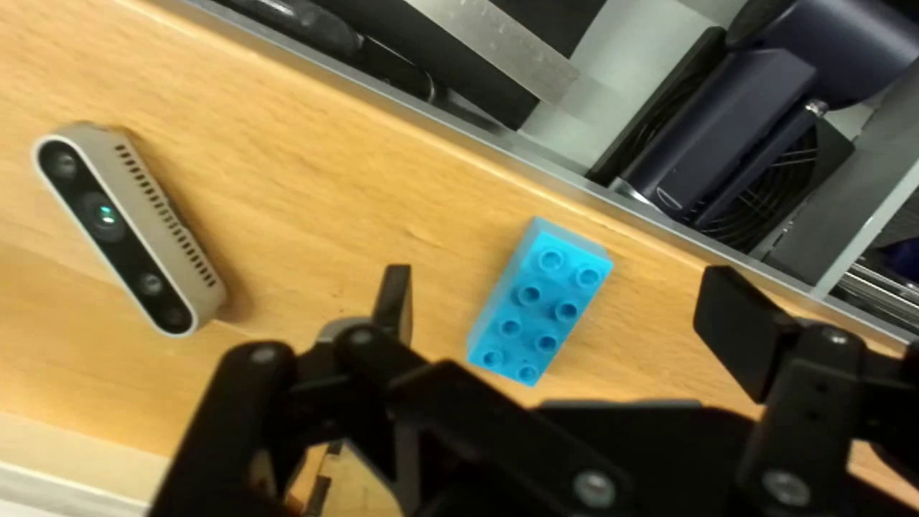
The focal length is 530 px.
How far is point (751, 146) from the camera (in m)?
0.30
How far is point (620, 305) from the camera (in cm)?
24.5
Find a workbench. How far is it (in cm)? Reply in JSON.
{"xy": [309, 194], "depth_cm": 22.7}
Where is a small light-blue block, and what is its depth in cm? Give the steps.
Location: (540, 305)
Edge pixels: (500, 374), (577, 234)
Apparent span = sqrt((577 - 500)**2 + (374 - 234)**2) = 160 px
Real span ~ 7.3 cm
Depth = focal length * real span / apparent span = 530 * 7.3 / 160 = 24.2 cm
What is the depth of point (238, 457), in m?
0.08
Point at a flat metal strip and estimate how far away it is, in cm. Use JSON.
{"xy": [506, 44], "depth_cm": 31.0}
